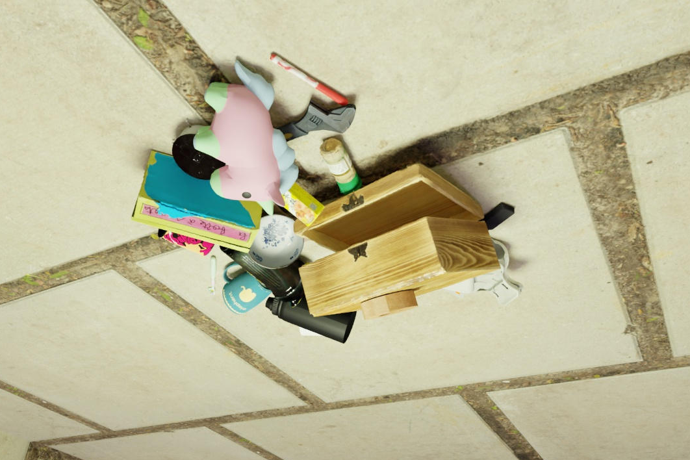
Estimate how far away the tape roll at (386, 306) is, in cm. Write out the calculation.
Opposite edges: (361, 311), (415, 297)
Real span parallel to the image plane: about 9.6 cm
Span in the image = sqrt((415 - 361)^2 + (311 - 297)^2) = 56 px
Focal length: about 600 px
Distance = focal length * real span / span in the image = 600 * 9.6 / 56 = 102.9 cm
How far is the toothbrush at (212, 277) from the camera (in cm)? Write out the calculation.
Opposite edges: (213, 255), (212, 294)
Real span parallel to the image plane: about 8.9 cm
Span in the image = sqrt((213 - 212)^2 + (294 - 255)^2) = 39 px
Distance = focal length * real span / span in the image = 600 * 8.9 / 39 = 136.9 cm
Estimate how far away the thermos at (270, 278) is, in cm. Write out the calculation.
Opposite edges: (220, 249), (302, 264)
Real span parallel to the image plane: about 17.4 cm
Span in the image = sqrt((302 - 220)^2 + (264 - 249)^2) = 83 px
Distance = focal length * real span / span in the image = 600 * 17.4 / 83 = 125.8 cm
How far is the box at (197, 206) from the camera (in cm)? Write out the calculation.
Opposite edges: (141, 184), (260, 224)
Real span parallel to the image plane: about 22.6 cm
Span in the image = sqrt((260 - 141)^2 + (224 - 184)^2) = 126 px
Distance = focal length * real span / span in the image = 600 * 22.6 / 126 = 107.6 cm
